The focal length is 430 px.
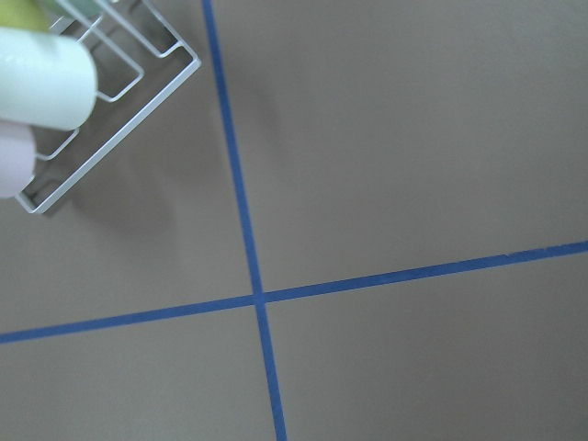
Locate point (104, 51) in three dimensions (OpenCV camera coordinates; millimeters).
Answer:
(-193, -173, 432)

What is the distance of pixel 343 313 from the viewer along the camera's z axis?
40.2 cm

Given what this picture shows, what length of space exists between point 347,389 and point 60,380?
11.22 inches

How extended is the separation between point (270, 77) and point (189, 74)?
0.081 metres

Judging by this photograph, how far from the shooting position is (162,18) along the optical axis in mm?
421

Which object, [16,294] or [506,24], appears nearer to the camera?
[506,24]

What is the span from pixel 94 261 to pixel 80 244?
22 mm

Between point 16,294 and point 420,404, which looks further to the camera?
point 16,294

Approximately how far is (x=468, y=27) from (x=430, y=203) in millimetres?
170

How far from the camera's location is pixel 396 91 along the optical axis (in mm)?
406

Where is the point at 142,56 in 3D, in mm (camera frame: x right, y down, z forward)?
(-152, -167, 427)

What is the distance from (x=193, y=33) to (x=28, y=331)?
343 mm

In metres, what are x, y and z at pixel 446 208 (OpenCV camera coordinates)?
(0.142, -0.014, 0.397)

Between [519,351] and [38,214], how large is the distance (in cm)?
48.4

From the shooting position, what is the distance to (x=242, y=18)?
0.422 meters

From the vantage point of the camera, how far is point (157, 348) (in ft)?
1.370

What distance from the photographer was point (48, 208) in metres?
0.433

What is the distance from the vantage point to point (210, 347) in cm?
41.3

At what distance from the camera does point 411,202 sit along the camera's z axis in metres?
0.401

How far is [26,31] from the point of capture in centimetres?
30.4
